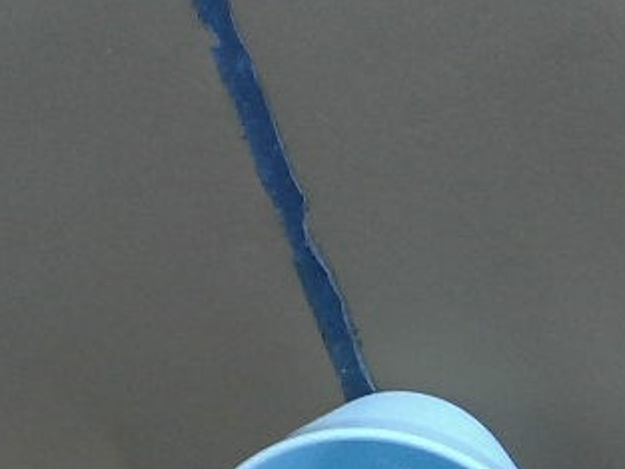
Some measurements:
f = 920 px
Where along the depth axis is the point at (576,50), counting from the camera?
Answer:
23.7 centimeters
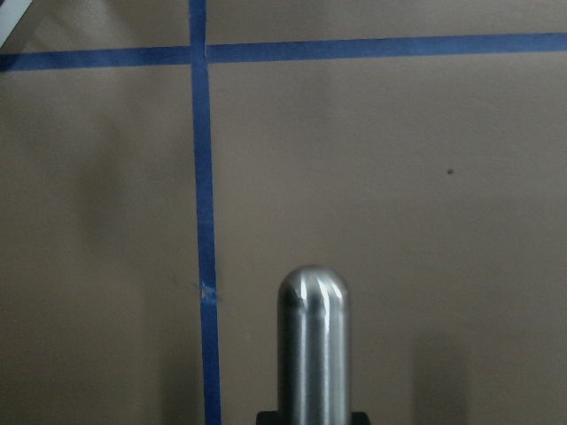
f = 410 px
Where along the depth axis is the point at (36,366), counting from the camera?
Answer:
25.0 centimeters
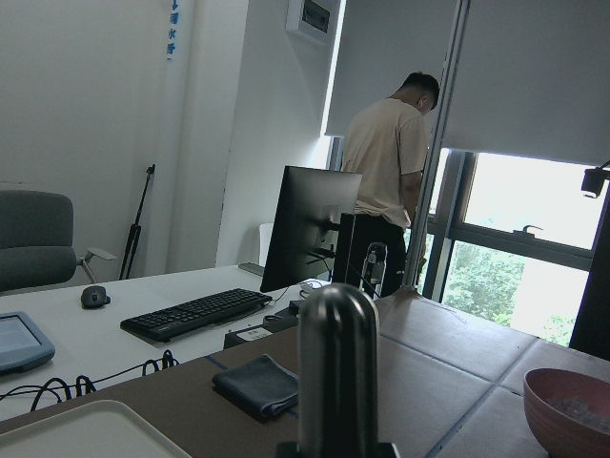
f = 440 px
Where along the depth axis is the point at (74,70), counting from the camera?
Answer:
236.4 centimeters
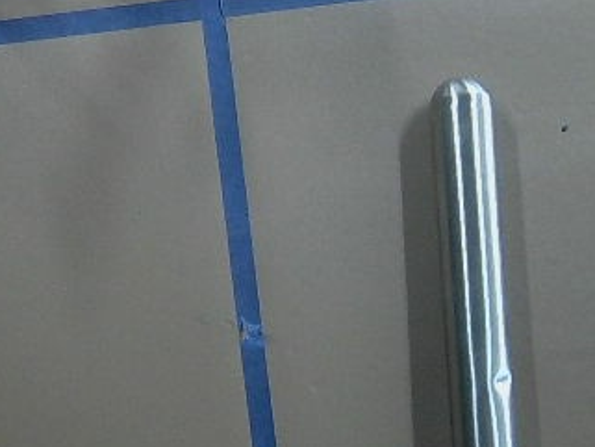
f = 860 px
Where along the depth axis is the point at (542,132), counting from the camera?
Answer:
35.9 centimeters
